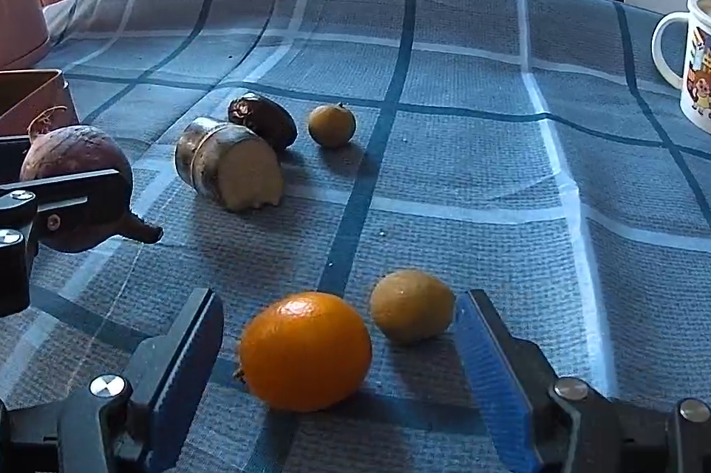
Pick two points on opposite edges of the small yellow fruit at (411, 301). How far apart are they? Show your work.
Physical size: about 2.5 cm
Edges: (402, 269), (423, 341)
Apparent size = sqrt((423 - 402)^2 + (341 - 269)^2) = 75 px
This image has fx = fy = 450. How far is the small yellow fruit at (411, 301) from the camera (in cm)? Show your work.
Depth = focal length * physical size / apparent size = 450 * 2.5 / 75 = 15.0 cm
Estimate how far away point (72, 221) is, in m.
0.122
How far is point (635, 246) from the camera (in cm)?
18.3
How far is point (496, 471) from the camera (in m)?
0.109
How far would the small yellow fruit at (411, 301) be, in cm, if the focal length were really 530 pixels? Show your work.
Depth = focal length * physical size / apparent size = 530 * 2.5 / 75 = 17.7 cm
